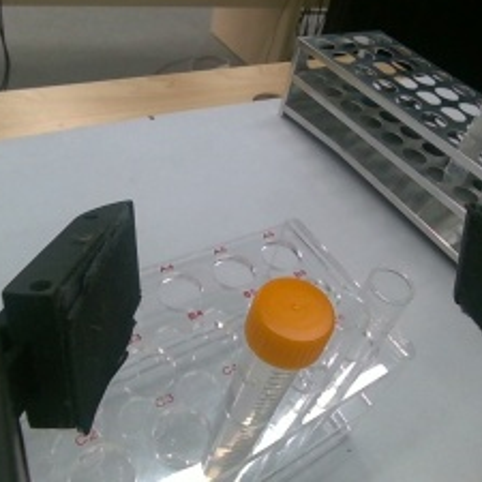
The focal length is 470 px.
the orange cap located at (x=290, y=322)-the metal rack located at (x=388, y=110) closer to camera ... The orange cap
the orange cap located at (x=290, y=322) grasp width ... 0.02 m
